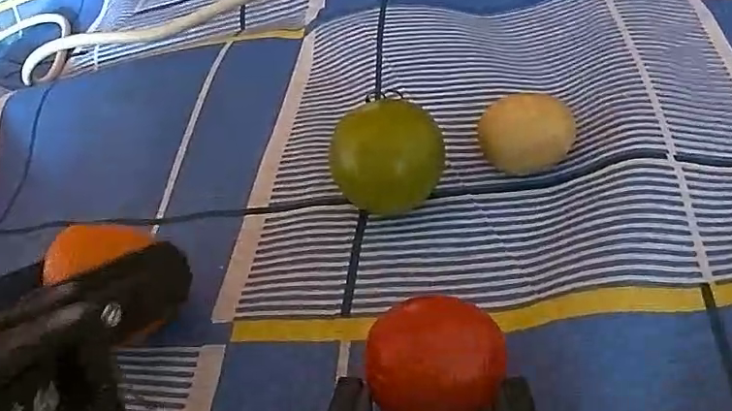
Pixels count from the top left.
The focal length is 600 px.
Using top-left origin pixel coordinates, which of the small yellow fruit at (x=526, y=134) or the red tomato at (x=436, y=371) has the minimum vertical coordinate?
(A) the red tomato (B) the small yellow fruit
B
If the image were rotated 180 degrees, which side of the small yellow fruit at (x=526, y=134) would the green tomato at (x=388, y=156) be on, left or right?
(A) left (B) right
B
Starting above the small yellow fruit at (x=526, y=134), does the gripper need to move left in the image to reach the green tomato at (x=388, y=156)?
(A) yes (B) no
A
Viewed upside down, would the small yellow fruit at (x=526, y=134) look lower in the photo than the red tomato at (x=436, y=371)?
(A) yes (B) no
A
